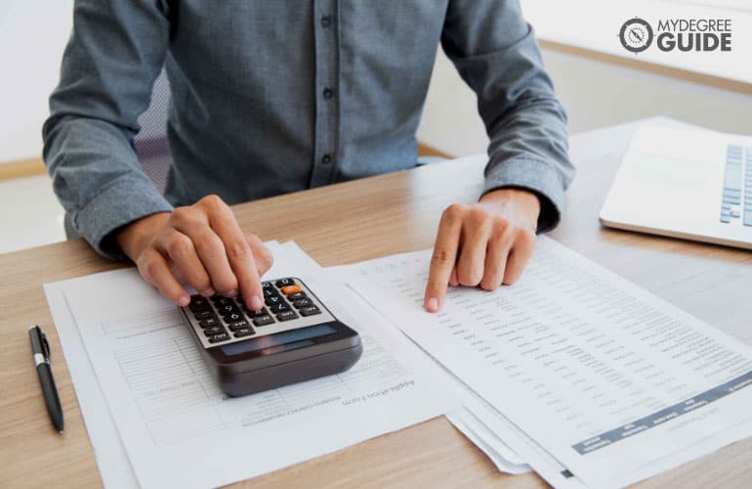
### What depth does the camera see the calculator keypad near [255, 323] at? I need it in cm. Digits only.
96

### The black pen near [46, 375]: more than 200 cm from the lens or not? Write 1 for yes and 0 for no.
0

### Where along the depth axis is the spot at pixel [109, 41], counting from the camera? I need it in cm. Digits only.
127

